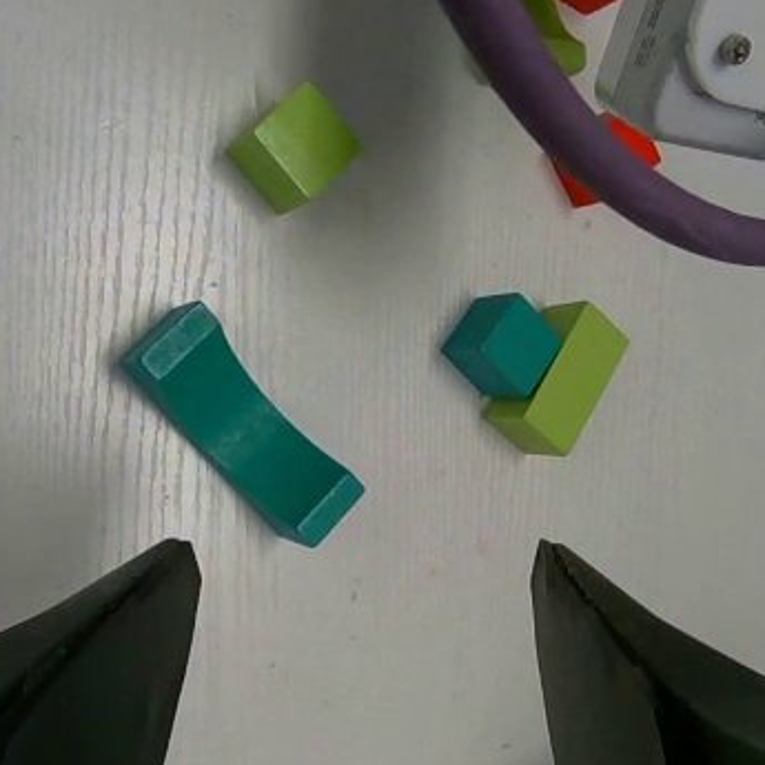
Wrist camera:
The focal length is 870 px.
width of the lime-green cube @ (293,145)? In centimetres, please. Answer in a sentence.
For the lime-green cube @ (293,145), the width is 3.2 centimetres.

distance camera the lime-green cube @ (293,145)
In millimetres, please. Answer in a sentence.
The estimated depth of the lime-green cube @ (293,145) from the camera is 245 millimetres.

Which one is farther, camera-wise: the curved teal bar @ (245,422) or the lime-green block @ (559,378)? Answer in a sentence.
Out of the curved teal bar @ (245,422) and the lime-green block @ (559,378), the one further from the camera is the lime-green block.

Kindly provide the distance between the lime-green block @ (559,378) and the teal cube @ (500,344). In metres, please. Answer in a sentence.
A straight line from the lime-green block @ (559,378) to the teal cube @ (500,344) would be 0.027 metres long.

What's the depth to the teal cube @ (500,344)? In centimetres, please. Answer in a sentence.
The teal cube @ (500,344) appears at a camera distance of 28.4 centimetres.

